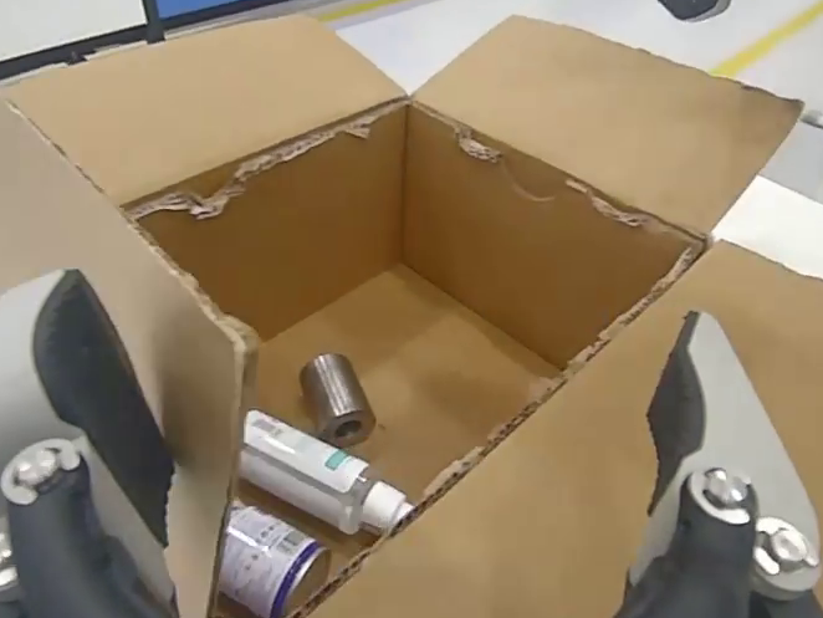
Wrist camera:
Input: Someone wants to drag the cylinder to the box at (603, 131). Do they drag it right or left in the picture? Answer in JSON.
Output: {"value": "right"}
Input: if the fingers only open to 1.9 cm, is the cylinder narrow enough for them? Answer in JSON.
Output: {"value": false}
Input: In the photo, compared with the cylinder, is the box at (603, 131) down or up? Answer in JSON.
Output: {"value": "up"}
